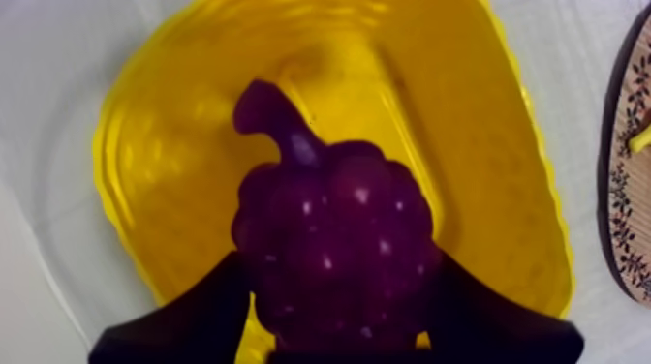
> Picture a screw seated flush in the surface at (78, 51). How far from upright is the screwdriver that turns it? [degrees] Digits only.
0
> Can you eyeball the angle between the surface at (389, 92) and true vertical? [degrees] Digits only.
86
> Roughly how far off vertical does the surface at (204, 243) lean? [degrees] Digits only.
10
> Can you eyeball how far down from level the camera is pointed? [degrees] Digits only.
74
